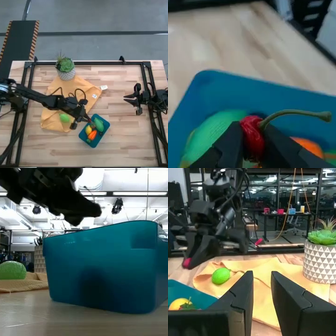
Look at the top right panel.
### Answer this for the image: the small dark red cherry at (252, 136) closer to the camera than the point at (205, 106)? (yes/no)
yes

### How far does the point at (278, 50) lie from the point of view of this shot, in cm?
Its depth is about 39.7 cm.

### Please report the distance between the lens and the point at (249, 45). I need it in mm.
About 397 mm.

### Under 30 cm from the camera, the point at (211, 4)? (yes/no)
no

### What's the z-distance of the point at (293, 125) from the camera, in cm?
Approximately 26.7 cm.

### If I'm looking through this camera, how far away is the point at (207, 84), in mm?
Estimated at 243 mm.

